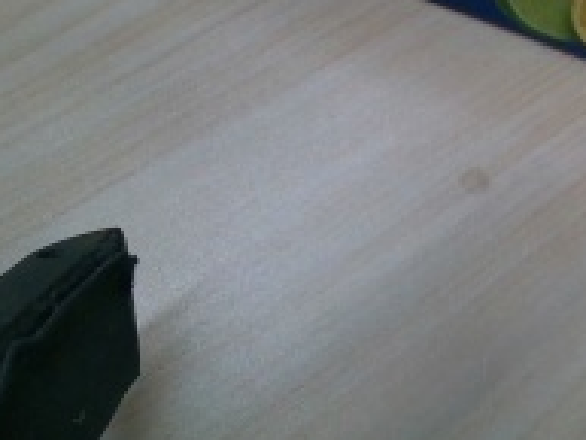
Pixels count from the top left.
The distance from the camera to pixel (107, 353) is 3.3 in.
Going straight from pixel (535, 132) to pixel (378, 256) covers 1.9 in.
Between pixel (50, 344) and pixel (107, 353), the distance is 0.5 in.
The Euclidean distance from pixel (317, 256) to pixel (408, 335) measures 0.9 in.
